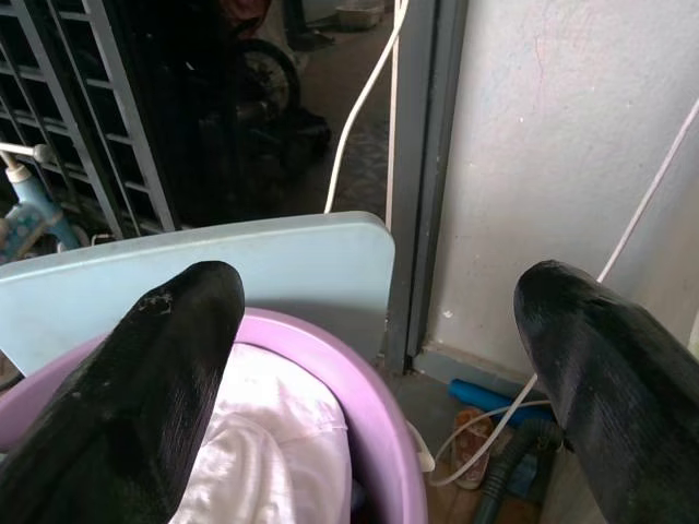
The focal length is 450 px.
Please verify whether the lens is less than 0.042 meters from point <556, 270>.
no
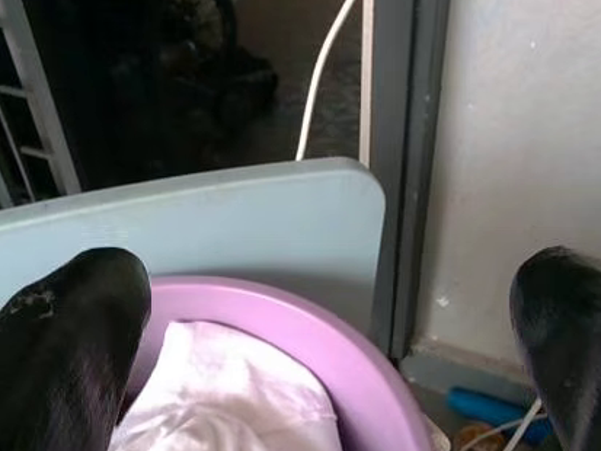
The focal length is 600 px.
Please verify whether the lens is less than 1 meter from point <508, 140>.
yes
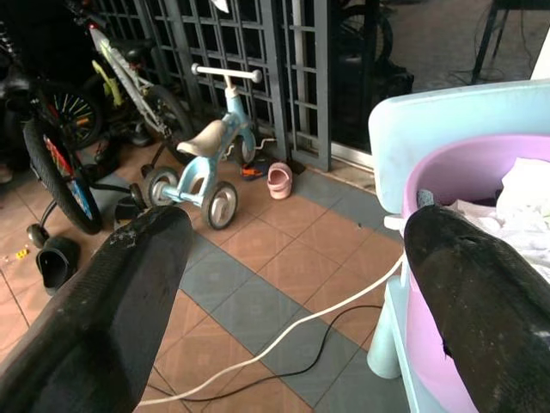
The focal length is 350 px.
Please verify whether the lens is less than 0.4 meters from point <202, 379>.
no
